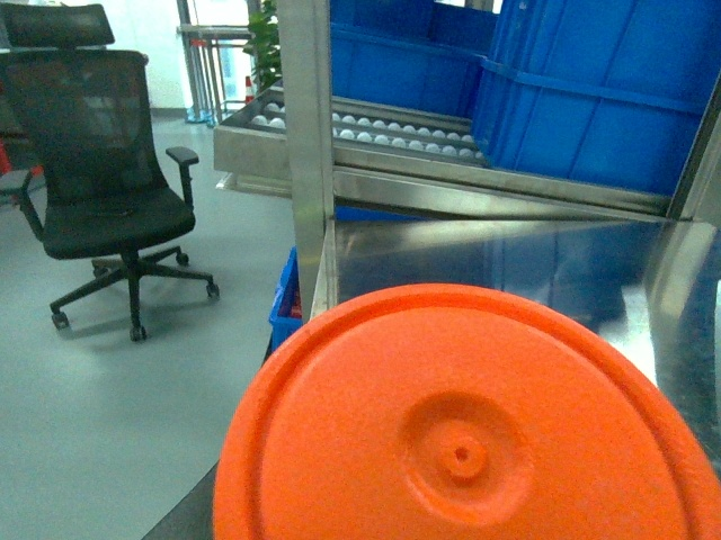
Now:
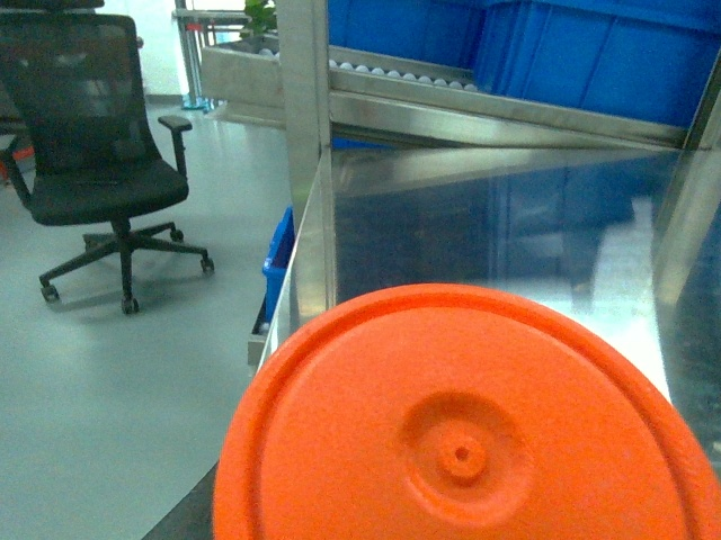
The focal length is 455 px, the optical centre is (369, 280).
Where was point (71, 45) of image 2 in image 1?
[83, 81]
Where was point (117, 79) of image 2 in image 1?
[126, 111]
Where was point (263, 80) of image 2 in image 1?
[271, 156]
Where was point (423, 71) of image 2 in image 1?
[422, 121]
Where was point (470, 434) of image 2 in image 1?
on the gripper
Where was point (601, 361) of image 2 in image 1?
on the gripper
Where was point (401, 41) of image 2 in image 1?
[402, 91]
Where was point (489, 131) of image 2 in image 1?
[483, 202]
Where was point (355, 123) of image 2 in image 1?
[357, 196]
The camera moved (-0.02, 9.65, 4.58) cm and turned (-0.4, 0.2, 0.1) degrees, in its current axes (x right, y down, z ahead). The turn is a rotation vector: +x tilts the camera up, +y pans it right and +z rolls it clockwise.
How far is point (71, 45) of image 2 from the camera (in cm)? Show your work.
Same point in image 1: (83, 81)
Lens distortion: small
Without the rotation = (83, 81) rotated by (0.4, -0.2, -0.1) degrees = (80, 77)
Disparity in y = 77 − 45 = 32 px
Pixels from centre = 77 − 280 = -203 px
Depth = (focal length × move down − pixels from centre × move ahead) / disparity = (455 × 9.65 − (-203) × 4.58) / 32 = (4390.75 − (-929.74)) / 32 = 5320.49 / 32 = 166.3 cm
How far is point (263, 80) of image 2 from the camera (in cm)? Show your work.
Same point in image 1: (271, 156)
Lens distortion: small
Without the rotation = (271, 156) rotated by (0.4, -0.2, -0.1) degrees = (269, 153)
Disparity in y = 153 − 80 = 73 px
Pixels from centre = 153 − 280 = -127 px
Depth = (focal length × move down − pixels from centre × move ahead) / disparity = (455 × 9.65 − (-127) × 4.58) / 73 = (4390.75 − (-581.66)) / 73 = 4972.41 / 73 = 68.1 cm
